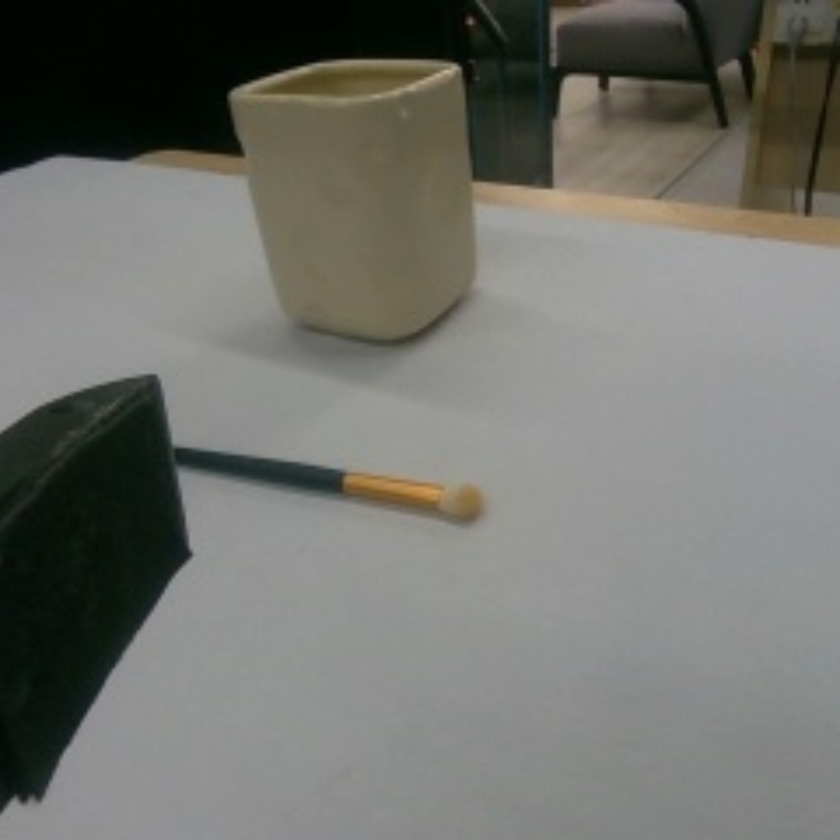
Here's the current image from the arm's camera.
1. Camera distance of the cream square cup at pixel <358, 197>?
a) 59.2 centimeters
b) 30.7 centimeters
b) 30.7 centimeters
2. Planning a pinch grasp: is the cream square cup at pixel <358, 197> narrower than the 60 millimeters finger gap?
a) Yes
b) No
b) No
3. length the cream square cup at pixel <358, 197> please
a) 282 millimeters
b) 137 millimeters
b) 137 millimeters
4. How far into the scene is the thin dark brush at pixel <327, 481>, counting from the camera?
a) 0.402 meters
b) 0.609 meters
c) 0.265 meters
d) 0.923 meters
c) 0.265 meters
